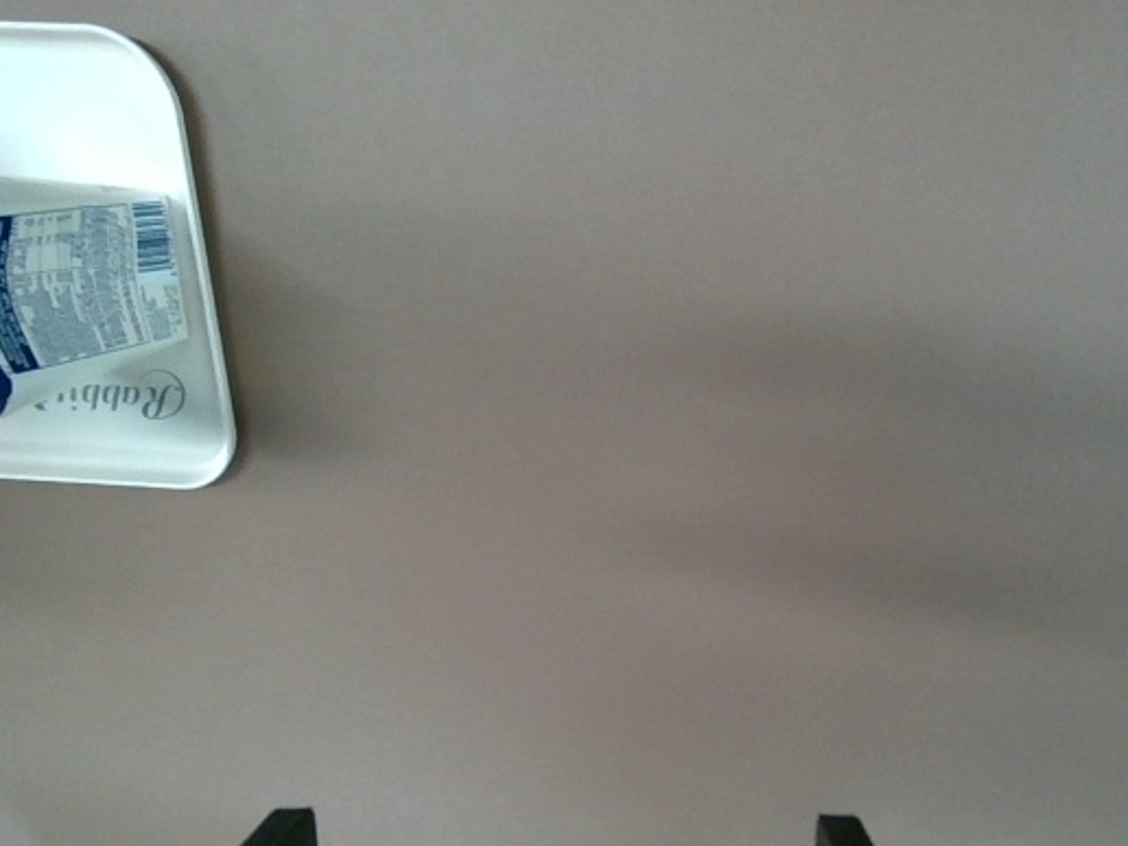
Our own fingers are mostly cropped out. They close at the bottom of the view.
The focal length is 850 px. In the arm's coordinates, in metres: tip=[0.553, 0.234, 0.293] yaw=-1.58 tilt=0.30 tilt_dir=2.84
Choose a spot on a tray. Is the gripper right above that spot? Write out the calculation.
Tray: pixel (29, 99)
Where the gripper would land: (653, 419)
Offset right in the picture ≈ -0.289 m
Offset up in the picture ≈ 0.152 m
Picture right, in the arm's axes = (cos(yaw), sin(yaw)) = (cos(-1.58), sin(-1.58)) = (-0.009, -1.000)
Picture up, in the arm's axes = (-sin(yaw), cos(yaw)) = (1.000, -0.009)
Move = offset right * picture right + offset up * picture up = -0.289 * (-0.009, -1.000) + 0.152 * (1.000, -0.009) = (0.155, 0.288) m
Target = tip + move = (0.553, 0.234) + (0.155, 0.288) = (0.708, 0.522) m
Length of the move = sqrt(0.155^2 + 0.288^2) = 0.327 m
Lined up (within 0.02 m)? 0.327 >= 0.02, so no
